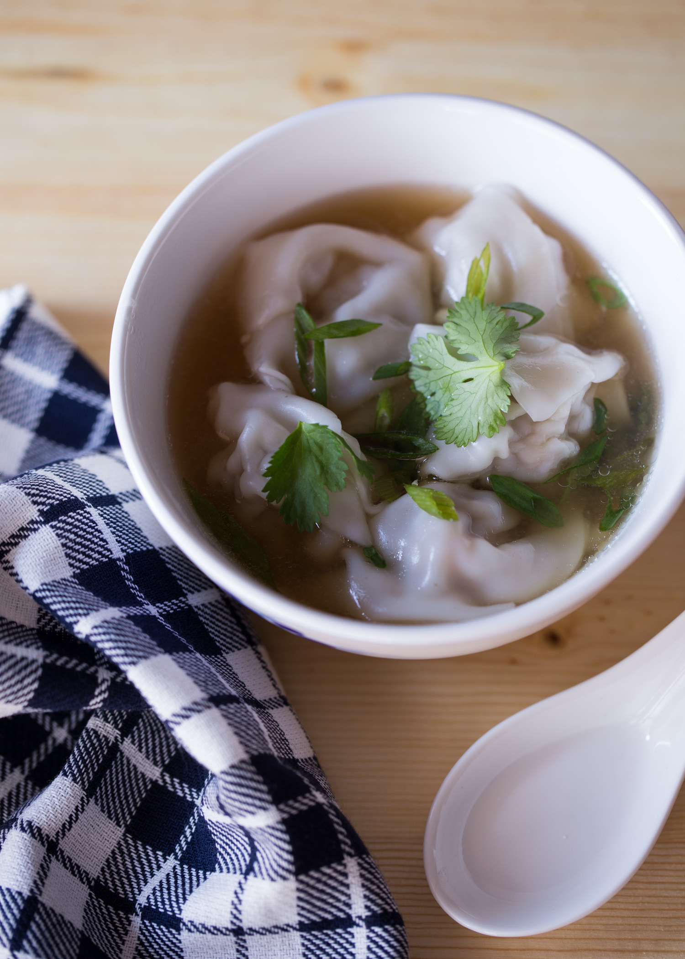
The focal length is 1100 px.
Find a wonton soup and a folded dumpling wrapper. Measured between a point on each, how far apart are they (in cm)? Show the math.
Wonton soup: pixel (414, 405), depth ≈ 24.1 cm
Folded dumpling wrapper: pixel (339, 296), depth ≈ 26.4 cm
Gap across the image ≈ 3.2 cm
Depth gap = 26.4 − 24.1 = 2.3 cm
Total distance = √(gap across the image² + depth gap²) = √(3.2² + 2.3²) = 3.9 cm
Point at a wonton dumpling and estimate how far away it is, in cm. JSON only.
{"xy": [459, 559], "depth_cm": 22.8}
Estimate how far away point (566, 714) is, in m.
0.23
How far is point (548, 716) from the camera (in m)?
0.23
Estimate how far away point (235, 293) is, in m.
0.26
